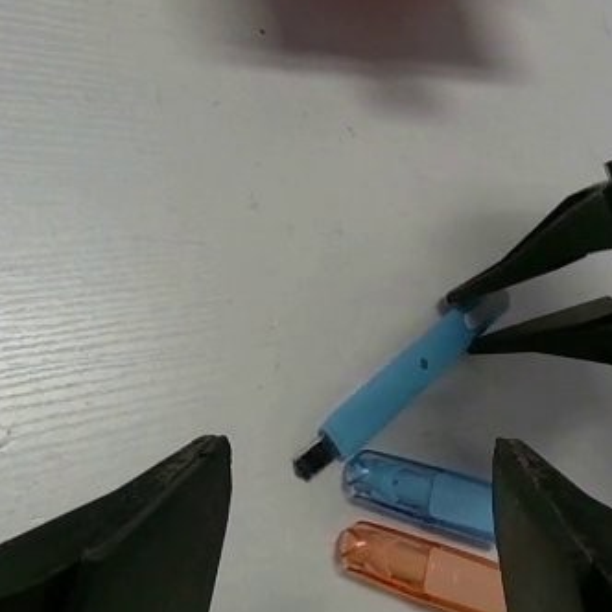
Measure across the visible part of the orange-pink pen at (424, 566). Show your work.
Physical size ~ 2.4 cm
Opposite edges: (413, 600), (432, 542)
Apparent size = sqrt((432 - 413)**2 + (600 - 542)**2) = 61 px
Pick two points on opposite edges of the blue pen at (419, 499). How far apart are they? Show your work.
Physical size ~ 2.4 cm
Opposite edges: (412, 523), (430, 467)
Apparent size = sqrt((430 - 412)**2 + (523 - 467)**2) = 59 px
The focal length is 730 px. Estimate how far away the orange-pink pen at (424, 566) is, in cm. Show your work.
Distance from the camera = focal length * physical size / apparent size = 730 * 2.4 / 61 = 28.7 cm
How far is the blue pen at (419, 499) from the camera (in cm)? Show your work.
Distance from the camera = focal length * physical size / apparent size = 730 * 2.4 / 59 = 29.7 cm
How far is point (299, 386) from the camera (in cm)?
29.0
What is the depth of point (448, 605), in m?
0.29
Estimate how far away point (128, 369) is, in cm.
25.2
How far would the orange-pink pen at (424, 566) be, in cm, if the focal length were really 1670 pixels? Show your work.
Distance from the camera = focal length * physical size / apparent size = 1670 * 2.4 / 61 = 65.7 cm
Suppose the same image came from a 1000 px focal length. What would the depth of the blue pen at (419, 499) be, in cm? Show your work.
Distance from the camera = focal length * physical size / apparent size = 1000 * 2.4 / 59 = 40.7 cm
